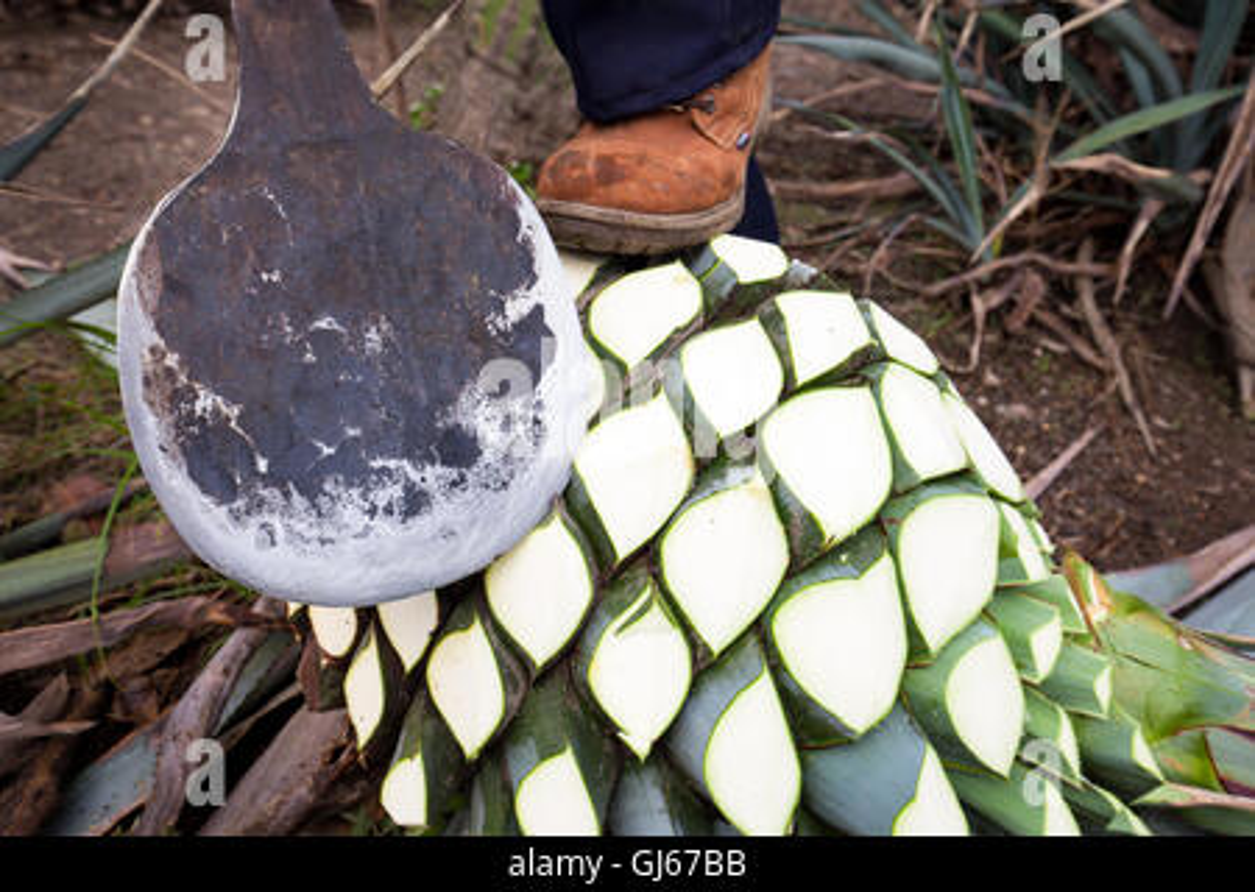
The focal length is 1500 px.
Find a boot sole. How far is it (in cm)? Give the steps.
Pixel: (645, 227)
Edge pixels: (559, 243), (743, 188)
Span in the image = √((743 - 559)² + (243 - 188)²) = 192 px
Actual span ≈ 13.6 cm
Depth = focal length × actual span / span in the image = 1500 × 13.6 / 192 = 106.2 cm
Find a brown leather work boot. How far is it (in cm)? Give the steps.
Pixel: (659, 171)
Edge pixels: (550, 229), (768, 110)
Span in the image = √((768 - 550)² + (229 - 110)²) = 248 px
Actual span ≈ 19.5 cm
Depth = focal length × actual span / span in the image = 1500 × 19.5 / 248 = 117.9 cm
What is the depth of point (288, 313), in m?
0.772
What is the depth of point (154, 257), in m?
0.776
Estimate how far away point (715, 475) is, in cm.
91.2
